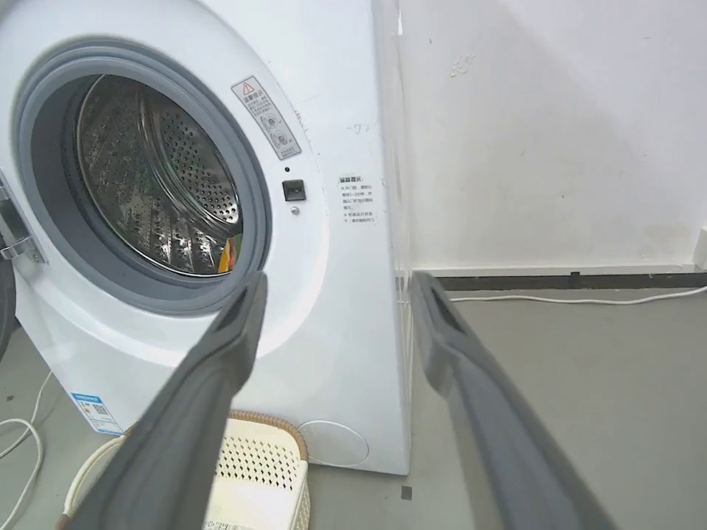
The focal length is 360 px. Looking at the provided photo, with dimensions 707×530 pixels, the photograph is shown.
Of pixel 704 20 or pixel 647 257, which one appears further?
pixel 647 257

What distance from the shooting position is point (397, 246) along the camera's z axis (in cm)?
40.0

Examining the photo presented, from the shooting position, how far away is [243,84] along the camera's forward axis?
32.5cm

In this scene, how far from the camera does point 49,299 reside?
19.85 inches

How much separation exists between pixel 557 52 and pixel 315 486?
89.4 cm

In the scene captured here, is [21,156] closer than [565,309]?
Yes

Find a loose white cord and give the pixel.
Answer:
[6,442]

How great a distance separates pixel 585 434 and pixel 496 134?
593 millimetres

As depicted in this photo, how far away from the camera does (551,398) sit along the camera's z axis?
68.3 centimetres

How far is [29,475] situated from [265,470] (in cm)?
49.9

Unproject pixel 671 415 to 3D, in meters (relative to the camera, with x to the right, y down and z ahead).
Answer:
(0.535, 0.254, 0.624)

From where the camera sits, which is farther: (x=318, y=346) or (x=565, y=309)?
(x=565, y=309)

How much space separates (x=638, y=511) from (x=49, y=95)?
0.913 m

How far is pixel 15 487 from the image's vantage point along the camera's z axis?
61.4cm

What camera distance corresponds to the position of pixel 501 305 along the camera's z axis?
0.923 metres

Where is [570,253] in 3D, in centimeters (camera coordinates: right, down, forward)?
(51.4, -2.8, 89.1)

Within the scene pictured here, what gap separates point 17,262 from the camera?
18.80 inches

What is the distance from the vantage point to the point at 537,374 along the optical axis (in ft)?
2.402
